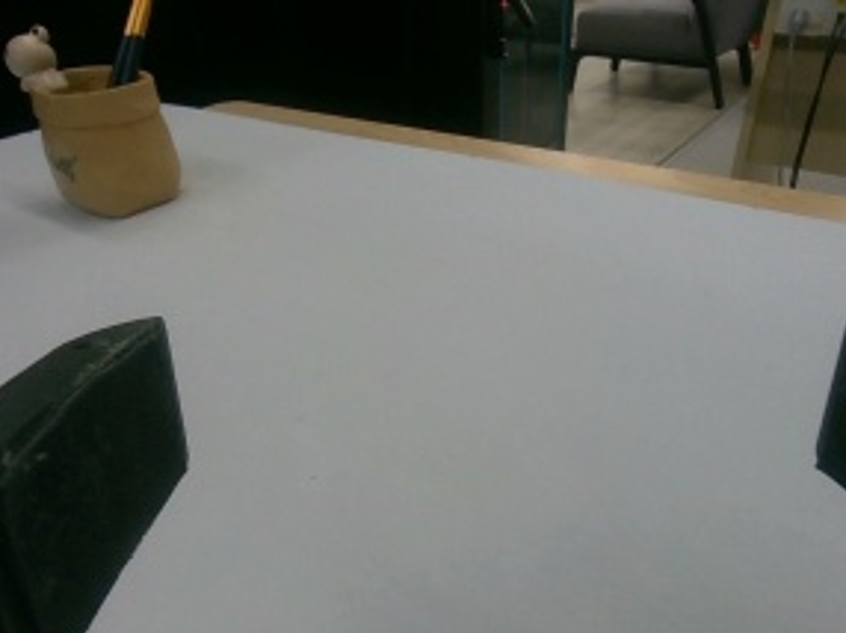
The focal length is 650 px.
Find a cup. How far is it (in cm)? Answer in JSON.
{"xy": [113, 161], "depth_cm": 39.1}
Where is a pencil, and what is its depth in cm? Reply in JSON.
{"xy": [125, 66], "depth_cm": 40.9}
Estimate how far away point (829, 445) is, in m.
0.090
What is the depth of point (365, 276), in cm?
33.6
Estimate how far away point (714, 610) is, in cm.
17.1
